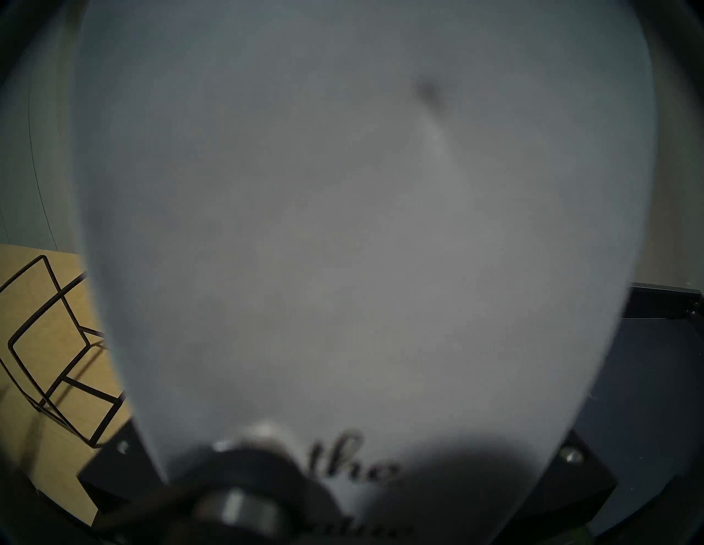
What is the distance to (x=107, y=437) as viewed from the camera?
0.668 feet

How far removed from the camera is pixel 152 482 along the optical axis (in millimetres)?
50
